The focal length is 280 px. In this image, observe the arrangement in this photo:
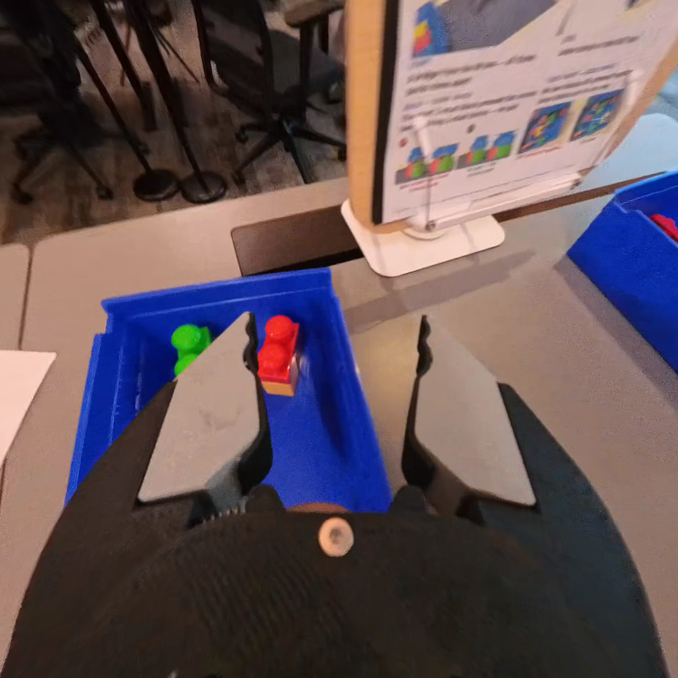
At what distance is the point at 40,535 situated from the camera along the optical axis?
26.4 centimetres

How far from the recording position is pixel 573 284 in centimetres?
41.2

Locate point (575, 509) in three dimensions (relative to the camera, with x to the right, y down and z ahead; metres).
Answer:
(0.048, 0.034, 0.057)

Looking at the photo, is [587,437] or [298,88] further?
[298,88]

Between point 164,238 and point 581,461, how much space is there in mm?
607

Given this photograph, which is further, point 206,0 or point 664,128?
point 206,0

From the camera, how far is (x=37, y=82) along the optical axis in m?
1.17

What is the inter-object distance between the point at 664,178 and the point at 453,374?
1.687 feet

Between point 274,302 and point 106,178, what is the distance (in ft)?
6.41

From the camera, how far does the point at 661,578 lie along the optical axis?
10.54 inches

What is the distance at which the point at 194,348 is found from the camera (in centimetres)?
27.5

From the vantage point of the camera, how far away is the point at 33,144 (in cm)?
159.9

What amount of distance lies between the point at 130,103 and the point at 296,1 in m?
2.12

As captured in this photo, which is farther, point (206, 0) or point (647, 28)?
point (206, 0)

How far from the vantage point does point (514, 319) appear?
0.38m

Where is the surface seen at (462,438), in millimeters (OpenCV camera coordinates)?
(31, 25, 72)

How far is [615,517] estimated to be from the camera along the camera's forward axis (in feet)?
0.94

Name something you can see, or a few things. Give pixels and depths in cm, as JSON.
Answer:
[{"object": "white stand", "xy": [433, 242], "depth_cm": 43.3}, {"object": "green block", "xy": [189, 346], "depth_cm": 26.9}, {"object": "red two-stud block", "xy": [277, 352], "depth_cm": 26.8}, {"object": "blue bin", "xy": [220, 290], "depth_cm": 27.6}]
